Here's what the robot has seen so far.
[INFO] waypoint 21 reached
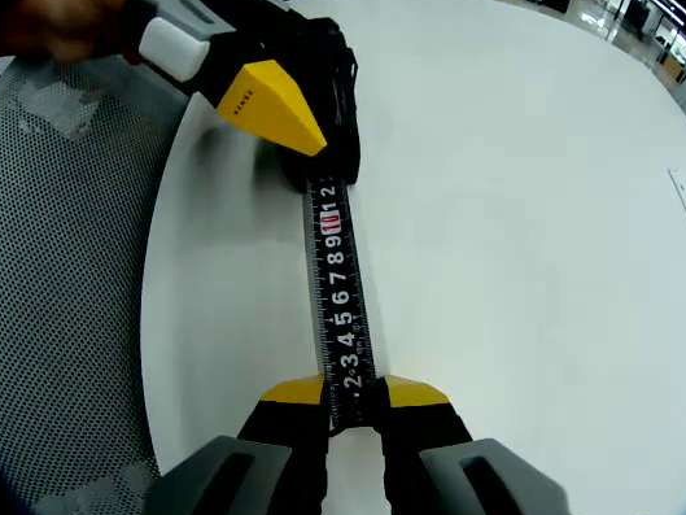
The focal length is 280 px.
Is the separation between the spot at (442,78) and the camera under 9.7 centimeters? no
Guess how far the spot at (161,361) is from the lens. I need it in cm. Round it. 14 centimeters
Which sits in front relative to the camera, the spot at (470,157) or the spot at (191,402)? the spot at (191,402)
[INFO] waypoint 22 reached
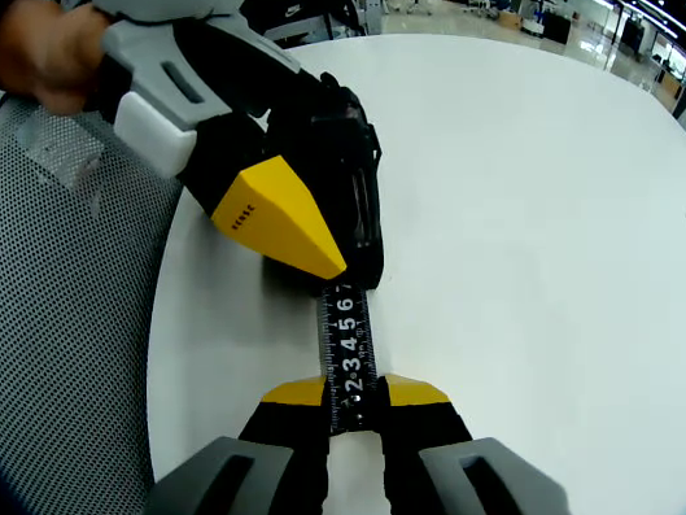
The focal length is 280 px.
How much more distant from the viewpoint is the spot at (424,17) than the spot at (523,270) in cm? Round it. 246 centimeters
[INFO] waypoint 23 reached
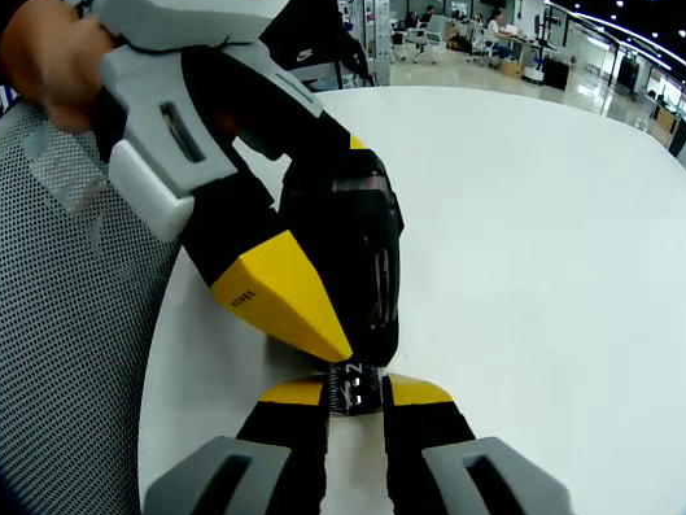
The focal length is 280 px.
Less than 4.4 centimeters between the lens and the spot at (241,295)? no
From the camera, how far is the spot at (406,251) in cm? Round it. 18 centimeters
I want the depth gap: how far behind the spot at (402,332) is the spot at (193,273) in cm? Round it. 4 centimeters
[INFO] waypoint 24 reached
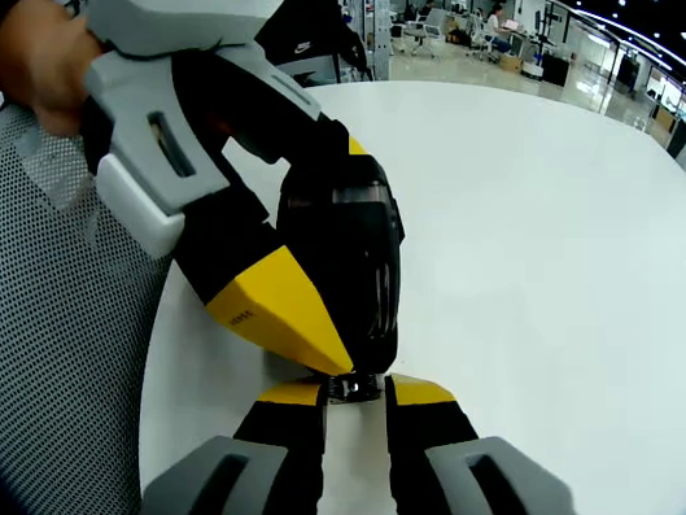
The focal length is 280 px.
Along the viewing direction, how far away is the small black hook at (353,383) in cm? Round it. 11 centimeters
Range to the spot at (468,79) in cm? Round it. 260 centimeters
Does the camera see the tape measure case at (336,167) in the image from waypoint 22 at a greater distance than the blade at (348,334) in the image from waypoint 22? no
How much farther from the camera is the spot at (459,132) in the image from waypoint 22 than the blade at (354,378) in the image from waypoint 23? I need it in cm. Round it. 9 centimeters
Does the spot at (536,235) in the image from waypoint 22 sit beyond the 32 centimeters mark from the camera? no
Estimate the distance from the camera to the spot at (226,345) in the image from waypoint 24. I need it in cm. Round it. 15 centimeters
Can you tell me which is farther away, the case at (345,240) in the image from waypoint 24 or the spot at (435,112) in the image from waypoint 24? the spot at (435,112) in the image from waypoint 24
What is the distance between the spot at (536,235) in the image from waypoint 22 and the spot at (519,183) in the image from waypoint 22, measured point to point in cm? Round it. 5 centimeters
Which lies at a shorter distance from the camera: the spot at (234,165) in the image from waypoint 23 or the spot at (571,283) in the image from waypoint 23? the spot at (234,165) in the image from waypoint 23
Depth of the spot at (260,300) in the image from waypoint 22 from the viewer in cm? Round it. 15 centimeters
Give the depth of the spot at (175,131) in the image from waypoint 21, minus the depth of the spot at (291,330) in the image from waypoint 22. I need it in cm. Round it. 7 centimeters
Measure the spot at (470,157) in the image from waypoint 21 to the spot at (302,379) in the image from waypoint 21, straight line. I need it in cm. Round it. 17 centimeters
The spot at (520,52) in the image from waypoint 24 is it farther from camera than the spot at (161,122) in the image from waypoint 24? yes
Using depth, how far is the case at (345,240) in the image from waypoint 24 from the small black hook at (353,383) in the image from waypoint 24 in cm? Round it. 7 centimeters
